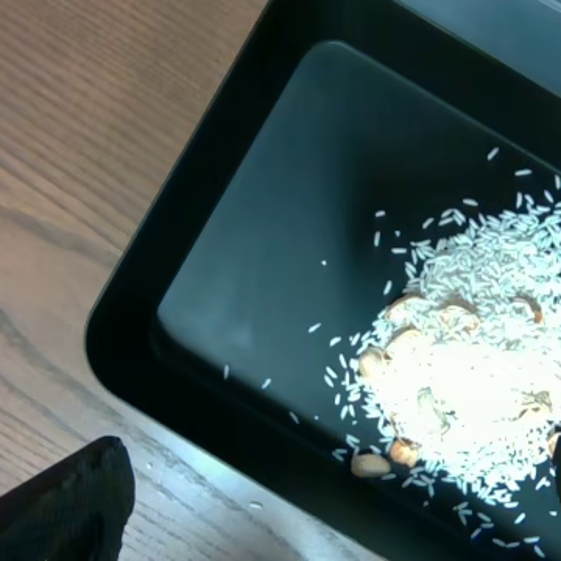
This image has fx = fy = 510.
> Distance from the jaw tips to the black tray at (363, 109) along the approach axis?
Close to 6.6 in.
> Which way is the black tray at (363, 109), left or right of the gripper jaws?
Right, no doubt.
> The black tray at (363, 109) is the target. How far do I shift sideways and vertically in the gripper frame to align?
It's 0.4 in to the right and 1.6 in up in the gripper's frame.
